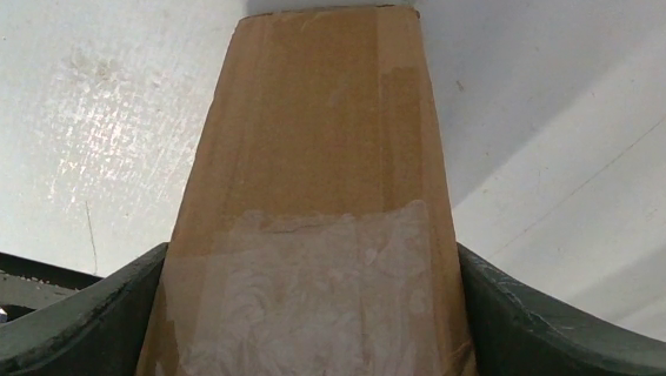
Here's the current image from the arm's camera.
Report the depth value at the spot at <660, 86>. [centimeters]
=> 26.6
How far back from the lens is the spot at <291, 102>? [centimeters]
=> 16.5
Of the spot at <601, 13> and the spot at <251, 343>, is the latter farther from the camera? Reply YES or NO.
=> NO
